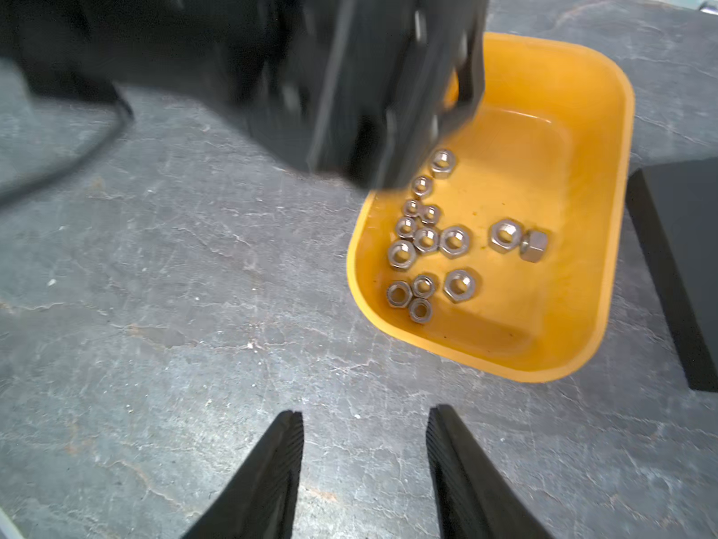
Of point <406, 448> and point <104, 269>, nearest the camera position is point <406, 448>.
Point <107, 275> and point <7, 274> sit about 12.5 cm from each other.
The camera sees point <107, 275> at a depth of 31.9 cm.
The nearer to the camera, of point <7, 274> and point <340, 272>, is point <340, 272>.
By my estimate, point <464, 339> is 24.6 cm from the camera.
In the real scene, point <340, 272> and point <464, 339> are separated by 12.1 cm, point to point.
As the crow flies, point <353, 276> to point <104, 269> is 28.6 cm.
The camera is separated from point <353, 276> by 21.0 cm.
